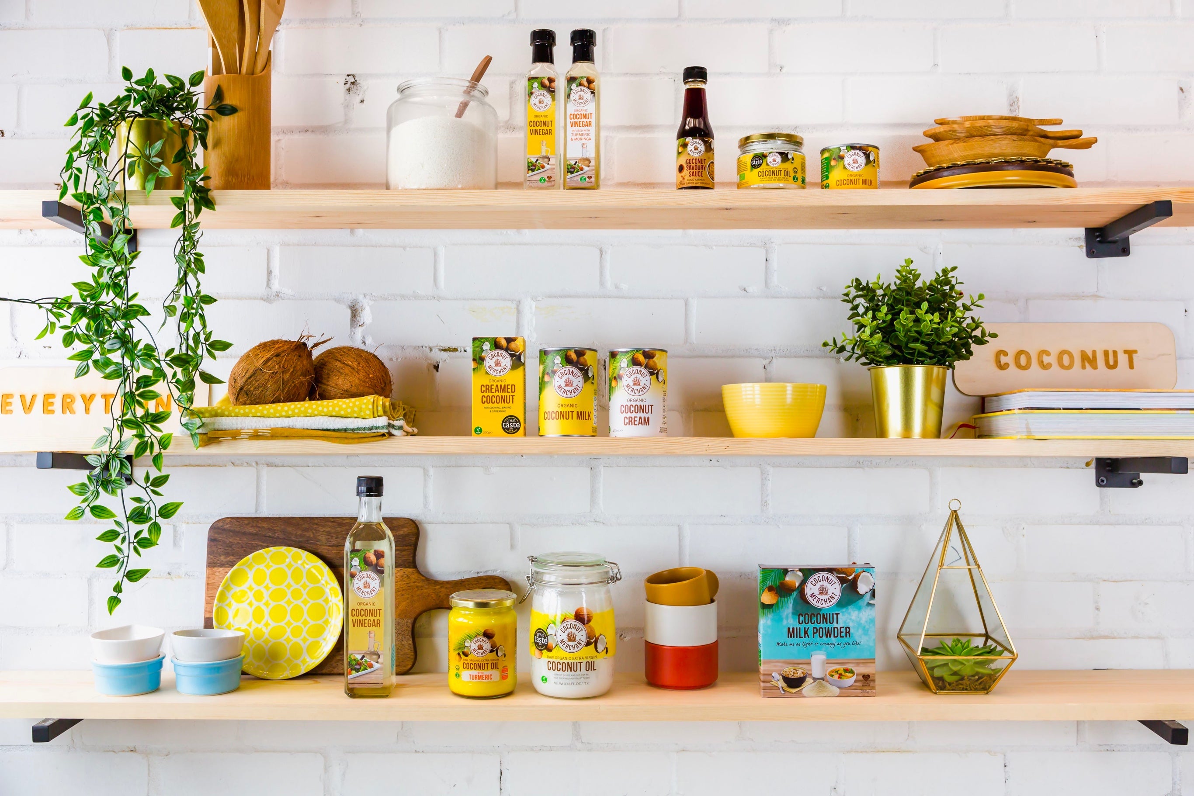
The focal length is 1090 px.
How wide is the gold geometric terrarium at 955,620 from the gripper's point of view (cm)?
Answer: 12.9 centimetres
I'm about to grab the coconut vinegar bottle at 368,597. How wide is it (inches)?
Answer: 2.3 inches
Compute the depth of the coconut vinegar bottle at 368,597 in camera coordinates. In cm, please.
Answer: 133.6 centimetres
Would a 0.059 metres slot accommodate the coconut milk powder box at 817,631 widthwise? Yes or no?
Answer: no
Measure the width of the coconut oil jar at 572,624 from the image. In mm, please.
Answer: 101 millimetres
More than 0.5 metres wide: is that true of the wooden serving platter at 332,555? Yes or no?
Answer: no
